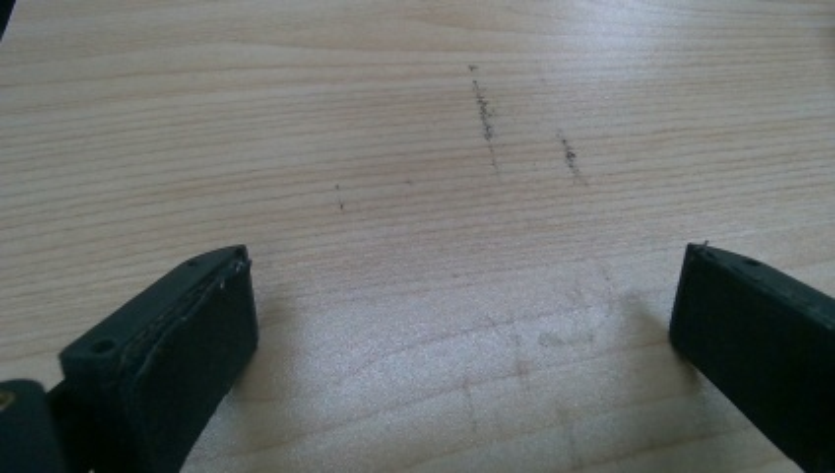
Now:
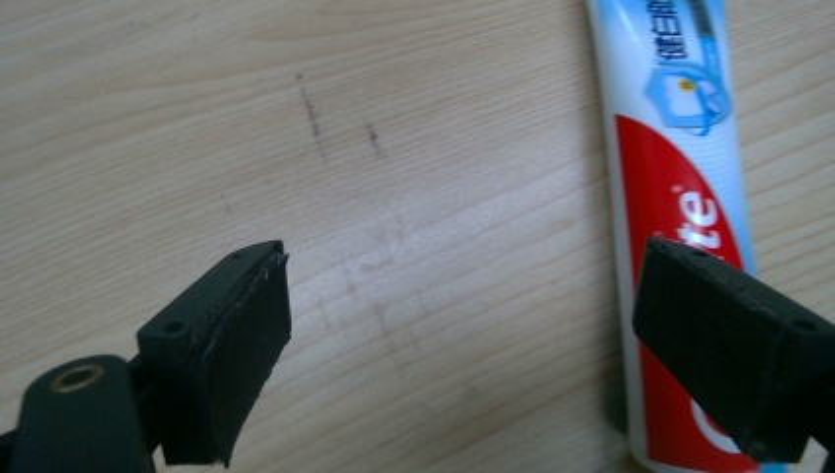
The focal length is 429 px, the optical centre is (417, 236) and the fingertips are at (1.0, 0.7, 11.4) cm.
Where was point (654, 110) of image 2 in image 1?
out of view
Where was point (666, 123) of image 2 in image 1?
out of view
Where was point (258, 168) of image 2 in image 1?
[398, 162]
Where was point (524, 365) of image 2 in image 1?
out of view
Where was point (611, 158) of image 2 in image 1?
out of view
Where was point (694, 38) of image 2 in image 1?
out of view
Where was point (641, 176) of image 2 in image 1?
out of view
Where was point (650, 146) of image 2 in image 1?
out of view
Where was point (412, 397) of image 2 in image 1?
out of view
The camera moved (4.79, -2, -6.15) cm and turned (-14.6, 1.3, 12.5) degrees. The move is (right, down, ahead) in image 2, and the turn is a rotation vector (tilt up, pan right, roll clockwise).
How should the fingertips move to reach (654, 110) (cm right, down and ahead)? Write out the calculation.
Same point in image 1: out of view, so can't triangulate
Estimated depth ≈ 13.9 cm
Right of the camera = (x - centre x) × depth / focal length = (654 - 417) × 13.9 / 429 = 7.7 cm
Down from the camera = (y - centre y) × depth / focal length = (110 - 236) × 13.9 / 429 = -4.1 cm
Offset = (right, down, depth) - fingertips = (7.7, -4.1, 13.9) - (1.0, 0.7, 11.4) = (6.7, -4.8, 2.5) cm
Would closing now pinch that exact spot? no
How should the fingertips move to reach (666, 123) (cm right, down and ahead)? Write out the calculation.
Same point in image 1: out of view, so can't triangulate
Estimated depth ≈ 13.7 cm
Right of the camera = (x - centre x) × depth / focal length = (666 - 417) × 13.7 / 429 = 8.0 cm
Down from the camera = (y - centre y) × depth / focal length = (123 - 236) × 13.7 / 429 = -3.6 cm
Offset = (right, down, depth) - fingertips = (8.0, -3.6, 13.7) - (1.0, 0.7, 11.4) = (7.0, -4.3, 2.3) cm
Would closing now pinch that exact spot? no
